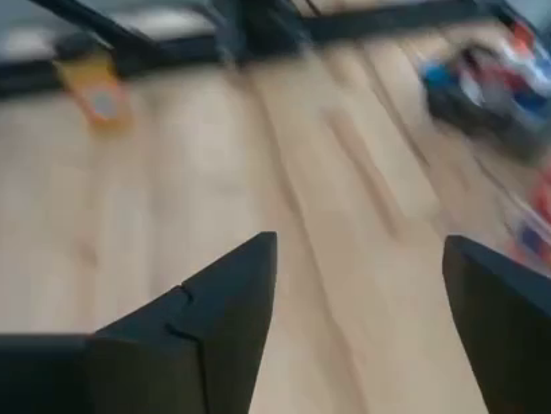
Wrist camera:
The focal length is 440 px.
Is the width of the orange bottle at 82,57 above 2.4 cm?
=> Yes
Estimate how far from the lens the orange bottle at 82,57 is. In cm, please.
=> About 43.2 cm
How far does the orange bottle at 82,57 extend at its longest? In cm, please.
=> About 10.9 cm
